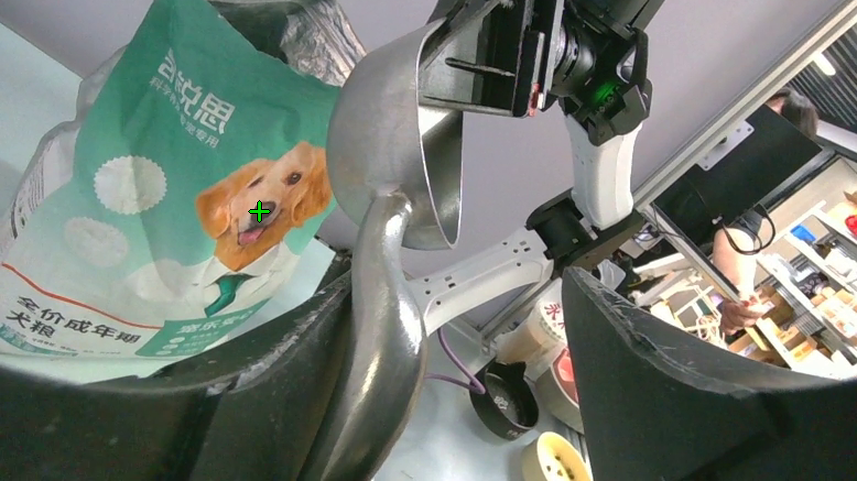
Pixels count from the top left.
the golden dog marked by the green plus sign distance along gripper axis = 155 mm
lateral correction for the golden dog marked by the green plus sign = Left by 160 mm
